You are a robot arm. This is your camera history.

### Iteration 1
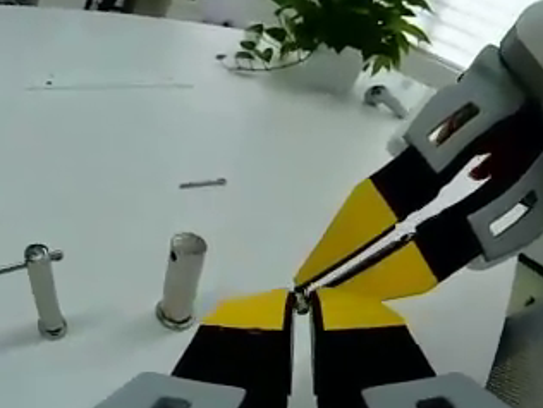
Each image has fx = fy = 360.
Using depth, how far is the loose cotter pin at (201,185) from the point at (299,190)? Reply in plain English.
Approximately 12 cm.

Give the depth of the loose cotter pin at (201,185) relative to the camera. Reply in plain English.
Looks like 36 cm.

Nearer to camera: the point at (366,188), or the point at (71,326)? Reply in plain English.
The point at (366,188) is closer to the camera.


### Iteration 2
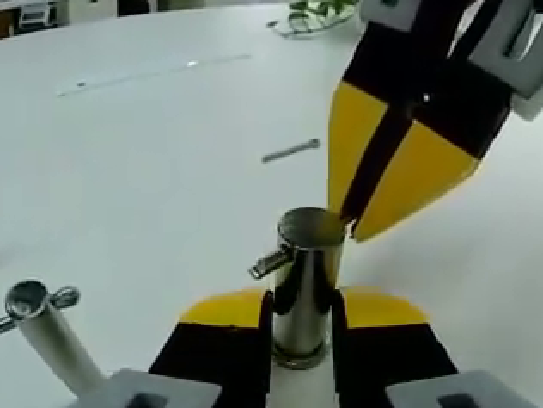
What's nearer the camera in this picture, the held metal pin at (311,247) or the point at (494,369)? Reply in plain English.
I'd say the held metal pin at (311,247).

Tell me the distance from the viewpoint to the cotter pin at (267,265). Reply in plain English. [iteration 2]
It's roughly 10 cm from the lens.

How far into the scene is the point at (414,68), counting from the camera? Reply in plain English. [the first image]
Depth: 225 cm.

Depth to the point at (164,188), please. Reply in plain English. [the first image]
Around 33 cm.

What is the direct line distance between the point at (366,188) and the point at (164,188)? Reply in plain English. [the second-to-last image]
It's about 24 cm.

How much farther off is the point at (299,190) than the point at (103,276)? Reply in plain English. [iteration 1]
Just about 19 cm.

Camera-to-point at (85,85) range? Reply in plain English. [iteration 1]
Depth: 46 cm.

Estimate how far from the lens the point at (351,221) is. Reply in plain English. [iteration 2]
Around 12 cm.

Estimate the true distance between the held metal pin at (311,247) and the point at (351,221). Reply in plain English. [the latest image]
The distance is about 3 cm.

